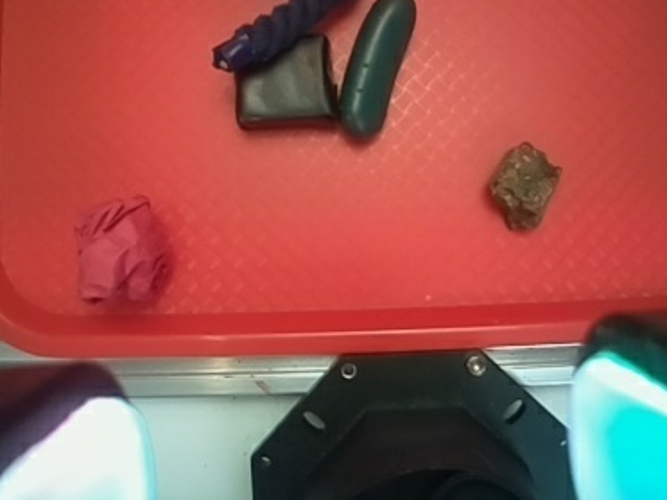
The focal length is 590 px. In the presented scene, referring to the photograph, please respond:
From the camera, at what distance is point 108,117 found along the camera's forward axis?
297 millimetres

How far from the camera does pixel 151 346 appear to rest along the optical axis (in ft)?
0.93

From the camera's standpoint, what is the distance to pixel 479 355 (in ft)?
0.90

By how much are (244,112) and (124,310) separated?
114mm

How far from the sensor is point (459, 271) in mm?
292

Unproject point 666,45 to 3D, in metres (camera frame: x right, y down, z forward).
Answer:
(0.172, -0.105, 0.285)

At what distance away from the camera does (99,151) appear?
11.69 inches

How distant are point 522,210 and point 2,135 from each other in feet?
0.86

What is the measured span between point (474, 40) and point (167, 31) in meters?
0.16

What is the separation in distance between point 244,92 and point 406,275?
0.12 m

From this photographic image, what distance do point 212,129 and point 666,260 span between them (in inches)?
9.35

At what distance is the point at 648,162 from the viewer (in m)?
0.29

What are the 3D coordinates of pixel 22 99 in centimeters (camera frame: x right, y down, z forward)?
(-15.9, -7.6, 29.8)

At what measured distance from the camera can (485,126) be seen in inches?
11.43

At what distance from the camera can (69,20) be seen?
0.30 metres

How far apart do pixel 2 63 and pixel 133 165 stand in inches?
3.51

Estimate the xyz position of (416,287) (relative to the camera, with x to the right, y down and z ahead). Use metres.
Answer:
(0.041, 0.019, 0.292)

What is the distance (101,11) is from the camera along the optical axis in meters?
0.30
